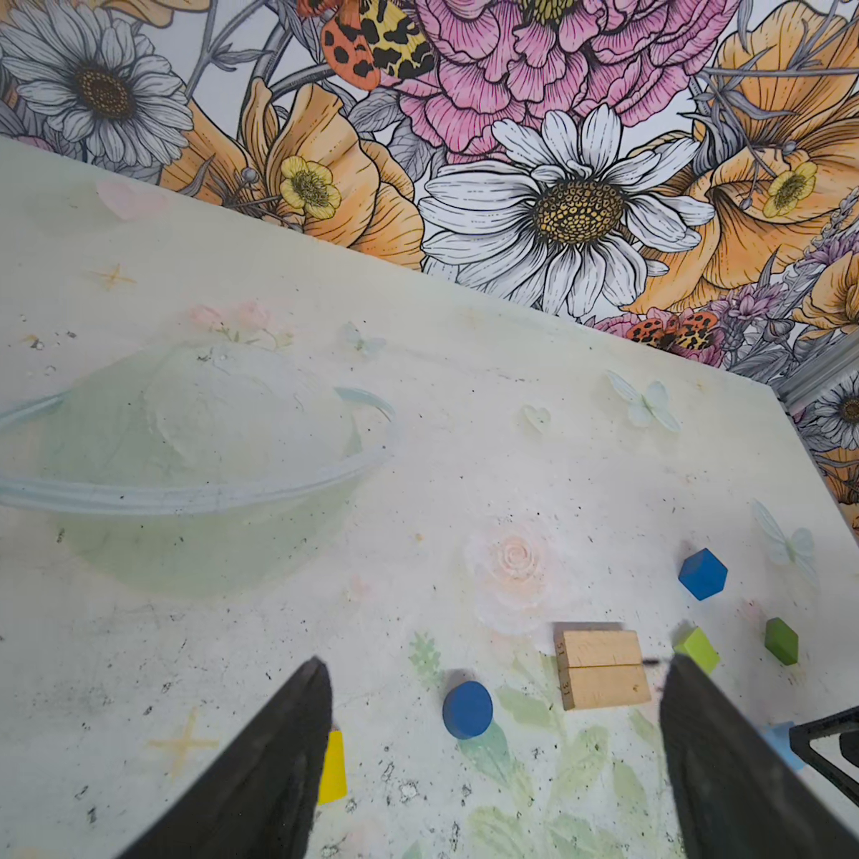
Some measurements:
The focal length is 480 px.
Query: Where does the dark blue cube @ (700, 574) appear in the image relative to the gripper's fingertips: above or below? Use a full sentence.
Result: In the image, the dark blue cube @ (700, 574) is above the gripper's fingertips.
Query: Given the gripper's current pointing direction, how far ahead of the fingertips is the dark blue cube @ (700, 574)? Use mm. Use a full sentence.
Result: Along the gripper's pointing direction, the dark blue cube @ (700, 574) lies ahead of the fingertips by 290 millimeters.
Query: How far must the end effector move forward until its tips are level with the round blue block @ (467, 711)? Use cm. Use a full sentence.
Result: The forward offset of the round blue block @ (467, 711) from the gripper's fingertips along the approach axis is 13.7 centimeters.
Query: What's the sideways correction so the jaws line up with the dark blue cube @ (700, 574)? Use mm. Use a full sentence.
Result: The horizontal offset in the image from the tool tip to the dark blue cube @ (700, 574) is 200 millimeters to the right.
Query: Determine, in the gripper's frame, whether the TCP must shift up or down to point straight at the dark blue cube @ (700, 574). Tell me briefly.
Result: It's down in the gripper's frame.
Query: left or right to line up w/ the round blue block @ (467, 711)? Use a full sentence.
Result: To line up with the round blue block @ (467, 711), the gripper must shift left.
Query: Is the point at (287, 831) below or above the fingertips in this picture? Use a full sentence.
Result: In the picture, the point at (287, 831) is below the fingertips.
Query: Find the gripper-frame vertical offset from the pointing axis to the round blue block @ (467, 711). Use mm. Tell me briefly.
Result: It's 212 millimeters down in the gripper's frame.
